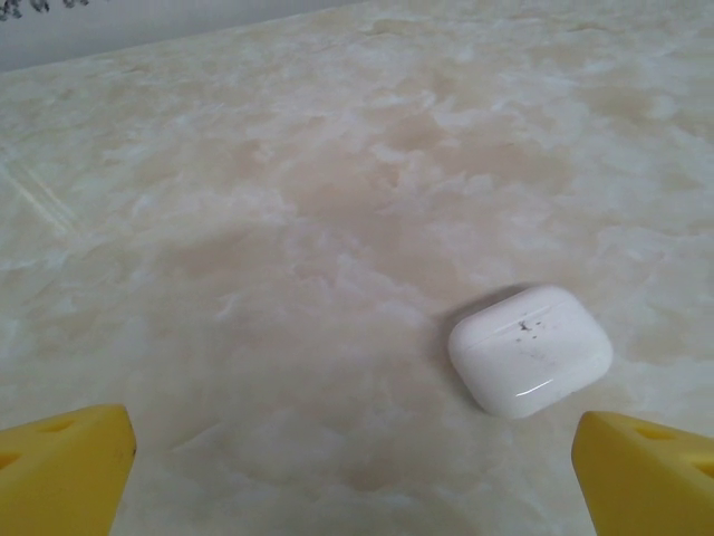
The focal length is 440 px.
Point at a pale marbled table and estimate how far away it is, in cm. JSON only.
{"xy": [280, 223], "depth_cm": 25.0}
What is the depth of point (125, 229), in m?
0.262
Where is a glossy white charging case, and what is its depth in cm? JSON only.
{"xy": [530, 350], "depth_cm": 16.9}
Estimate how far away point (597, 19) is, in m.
0.338
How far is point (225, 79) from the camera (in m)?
0.349
